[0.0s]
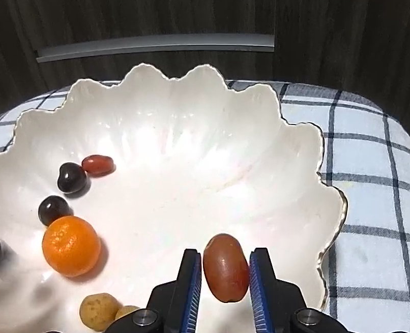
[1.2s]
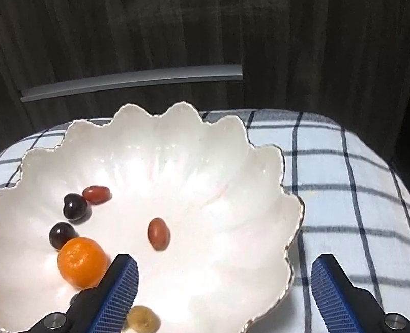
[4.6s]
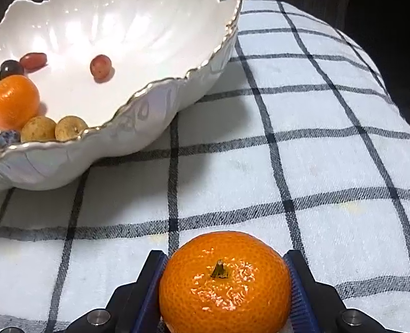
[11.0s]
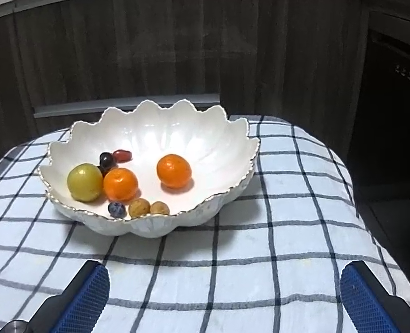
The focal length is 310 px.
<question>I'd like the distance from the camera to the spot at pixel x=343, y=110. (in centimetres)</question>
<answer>86.9 centimetres</answer>
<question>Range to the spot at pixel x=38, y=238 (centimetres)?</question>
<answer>34.2 centimetres</answer>
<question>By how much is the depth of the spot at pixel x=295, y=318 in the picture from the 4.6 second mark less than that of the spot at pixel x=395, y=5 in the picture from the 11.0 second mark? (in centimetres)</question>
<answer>45.5 centimetres</answer>
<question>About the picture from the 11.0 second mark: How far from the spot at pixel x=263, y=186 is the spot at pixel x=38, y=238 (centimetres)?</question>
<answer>30.2 centimetres</answer>
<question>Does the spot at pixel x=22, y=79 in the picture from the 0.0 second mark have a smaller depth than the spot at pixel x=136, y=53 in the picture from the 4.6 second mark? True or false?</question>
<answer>false</answer>
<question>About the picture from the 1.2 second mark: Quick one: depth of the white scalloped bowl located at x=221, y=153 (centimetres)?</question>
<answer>31.1 centimetres</answer>
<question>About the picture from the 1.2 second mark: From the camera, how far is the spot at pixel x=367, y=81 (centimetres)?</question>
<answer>64.0 centimetres</answer>
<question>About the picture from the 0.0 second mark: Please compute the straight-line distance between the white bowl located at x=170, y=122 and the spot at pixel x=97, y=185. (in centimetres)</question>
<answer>8.9 centimetres</answer>
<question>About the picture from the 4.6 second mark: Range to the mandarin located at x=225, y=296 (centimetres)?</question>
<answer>8.5 centimetres</answer>
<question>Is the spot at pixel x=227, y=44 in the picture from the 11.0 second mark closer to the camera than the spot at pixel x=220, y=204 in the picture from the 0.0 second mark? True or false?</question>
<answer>false</answer>
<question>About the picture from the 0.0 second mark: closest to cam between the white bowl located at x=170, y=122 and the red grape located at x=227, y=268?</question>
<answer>the red grape</answer>
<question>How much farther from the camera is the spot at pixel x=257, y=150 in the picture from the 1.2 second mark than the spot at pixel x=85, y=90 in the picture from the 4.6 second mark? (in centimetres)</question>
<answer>3.7 centimetres</answer>
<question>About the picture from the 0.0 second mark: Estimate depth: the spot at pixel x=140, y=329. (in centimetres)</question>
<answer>7.3 centimetres</answer>
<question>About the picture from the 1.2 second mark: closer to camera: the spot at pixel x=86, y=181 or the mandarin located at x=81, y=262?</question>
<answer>the mandarin located at x=81, y=262</answer>
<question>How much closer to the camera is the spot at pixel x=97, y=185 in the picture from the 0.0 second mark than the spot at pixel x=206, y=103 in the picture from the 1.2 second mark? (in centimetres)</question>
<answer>44.7 centimetres</answer>
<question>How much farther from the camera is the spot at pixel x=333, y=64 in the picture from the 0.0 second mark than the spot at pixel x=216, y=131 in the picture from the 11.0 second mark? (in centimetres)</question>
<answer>11.7 centimetres</answer>
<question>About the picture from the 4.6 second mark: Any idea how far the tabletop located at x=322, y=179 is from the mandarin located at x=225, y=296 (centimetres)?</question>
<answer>10.6 centimetres</answer>
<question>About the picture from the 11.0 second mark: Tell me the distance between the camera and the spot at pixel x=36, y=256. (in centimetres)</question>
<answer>31.8 centimetres</answer>
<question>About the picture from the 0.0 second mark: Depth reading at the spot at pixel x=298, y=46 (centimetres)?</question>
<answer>58.0 centimetres</answer>
